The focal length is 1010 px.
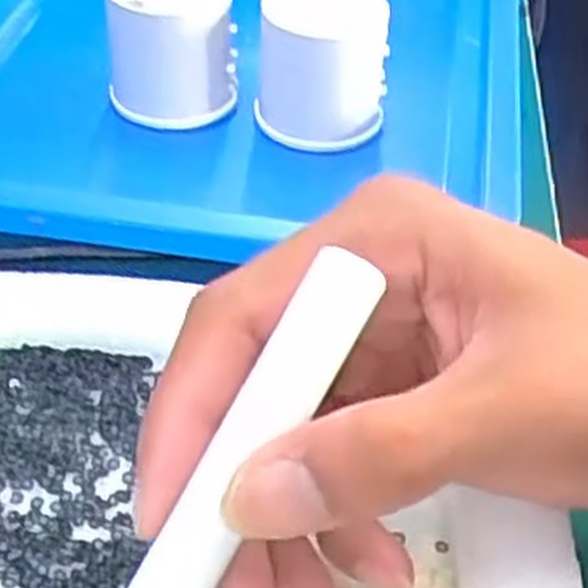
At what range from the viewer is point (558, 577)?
0.237m

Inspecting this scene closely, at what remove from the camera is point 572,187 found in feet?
2.717

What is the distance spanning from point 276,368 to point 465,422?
0.041m

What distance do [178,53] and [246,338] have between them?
0.229 metres

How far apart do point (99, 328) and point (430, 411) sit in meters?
0.151

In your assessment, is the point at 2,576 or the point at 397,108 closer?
the point at 2,576

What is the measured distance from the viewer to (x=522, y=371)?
19.5cm

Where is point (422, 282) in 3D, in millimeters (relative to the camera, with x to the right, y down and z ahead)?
(28, -2, 216)

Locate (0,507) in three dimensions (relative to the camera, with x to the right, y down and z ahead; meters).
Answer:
(-0.078, 0.057, 0.268)

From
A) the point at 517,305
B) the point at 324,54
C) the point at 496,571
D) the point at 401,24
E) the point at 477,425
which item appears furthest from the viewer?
the point at 401,24

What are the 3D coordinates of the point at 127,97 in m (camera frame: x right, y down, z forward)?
(-0.070, -0.083, 0.433)

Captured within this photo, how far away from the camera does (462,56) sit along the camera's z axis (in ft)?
2.068

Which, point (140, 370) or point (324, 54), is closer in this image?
point (140, 370)

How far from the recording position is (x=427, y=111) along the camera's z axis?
0.667 metres

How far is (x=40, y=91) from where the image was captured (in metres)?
0.478

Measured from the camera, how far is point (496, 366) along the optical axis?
19.7cm

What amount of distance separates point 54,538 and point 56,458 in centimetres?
2.7

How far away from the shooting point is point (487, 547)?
0.245 meters

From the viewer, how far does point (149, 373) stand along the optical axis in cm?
30.8

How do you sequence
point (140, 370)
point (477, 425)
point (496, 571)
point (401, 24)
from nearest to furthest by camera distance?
point (477, 425), point (496, 571), point (140, 370), point (401, 24)

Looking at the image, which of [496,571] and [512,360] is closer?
[512,360]

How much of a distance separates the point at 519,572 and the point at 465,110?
46.7cm

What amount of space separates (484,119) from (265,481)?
515 millimetres
